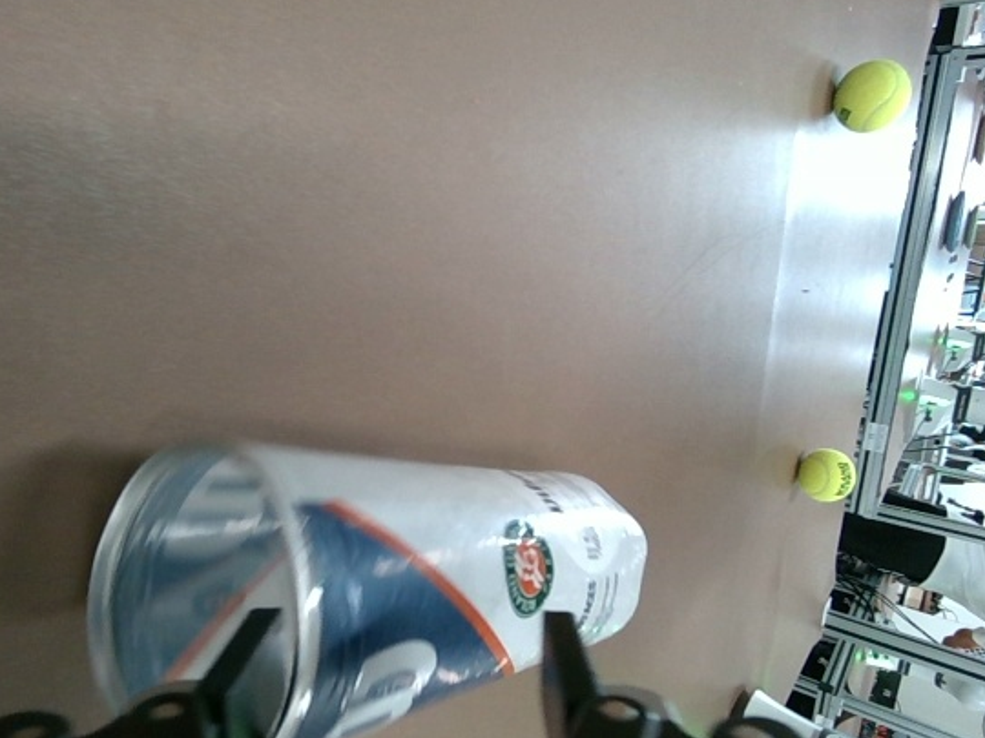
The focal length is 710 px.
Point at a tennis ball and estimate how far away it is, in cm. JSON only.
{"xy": [874, 93], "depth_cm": 68.9}
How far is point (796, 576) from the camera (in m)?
1.110
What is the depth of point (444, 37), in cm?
24.7
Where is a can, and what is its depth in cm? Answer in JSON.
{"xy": [411, 576], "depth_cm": 17.0}
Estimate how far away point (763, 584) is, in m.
0.897
